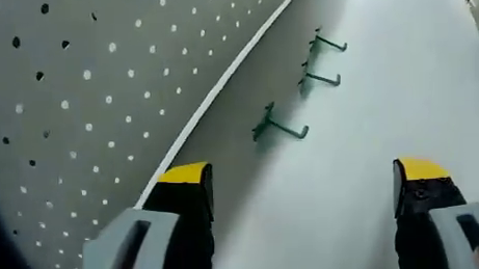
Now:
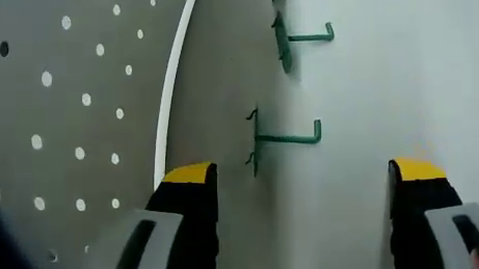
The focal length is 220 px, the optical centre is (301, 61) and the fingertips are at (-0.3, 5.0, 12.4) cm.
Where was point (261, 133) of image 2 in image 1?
[270, 118]
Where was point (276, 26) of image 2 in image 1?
[305, 65]
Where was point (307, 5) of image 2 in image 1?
[330, 60]
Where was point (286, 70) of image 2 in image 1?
[300, 91]
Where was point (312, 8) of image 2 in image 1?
[333, 63]
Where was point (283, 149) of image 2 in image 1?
[278, 133]
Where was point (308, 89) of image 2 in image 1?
[309, 106]
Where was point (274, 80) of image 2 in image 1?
[291, 94]
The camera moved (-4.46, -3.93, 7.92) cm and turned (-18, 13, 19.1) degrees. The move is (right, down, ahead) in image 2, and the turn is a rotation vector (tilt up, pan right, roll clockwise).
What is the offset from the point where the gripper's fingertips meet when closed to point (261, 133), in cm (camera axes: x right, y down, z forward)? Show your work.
Same point in image 1: (270, 118)
Lens distortion: small
Without the rotation = (270, 118) rotated by (18, -13, -19.1) degrees = (229, 65)
Disparity in y = 65 - 133 = -68 px
Pixels from centre = 65 - 61 = 4 px
Depth = (focal length * move down - pixels from centre * move ahead) / disparity = (220 * (-3.93) - 4 * 7.92) / (-68) = (-864.6 - 31.68) / (-68) = -896.28 / (-68) = 13.2 cm
Right of the camera ~ -2.5 cm
Down from the camera ~ 4.5 cm
From the fingertips = (right, down, depth) - fingertips = (-2.5, 4.5, 13.2) - (-0.3, 5.0, 12.4) = (-2.2, -0.5, 0.8) cm
Would the fingertips close on that exact spot? maybe
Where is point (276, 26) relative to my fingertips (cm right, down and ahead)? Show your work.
Same point in image 1: (305, 65)
Lens distortion: small
Without the rotation = (305, 65) rotated by (18, -13, -19.1) degrees = (243, 1)
Disparity in x = 243 - 276 = -33 px
Pixels from centre = 243 - 301 = -58 px
Depth = (focal length * move right - pixels from centre * move ahead) / disparity = (220 * (-4.46) - (-58) * 7.92) / (-33) = (-981.2 - (-459.36)) / (-33) = -521.84 / (-33) = 15.8 cm
Right of the camera = (x - centre x) * depth / focal length = (276 - 301) * 15.8 / 220 = -1.8 cm
Down from the camera = (y - centre y) * depth / focal length = (26 - 61) * 15.8 / 220 = -2.5 cm
From the fingertips = (right, down, depth) - fingertips = (-1.8, -2.5, 15.8) - (-0.3, 5.0, 12.4) = (-1.5, -7.5, 3.4) cm
Would the fingertips close on that exact spot? no
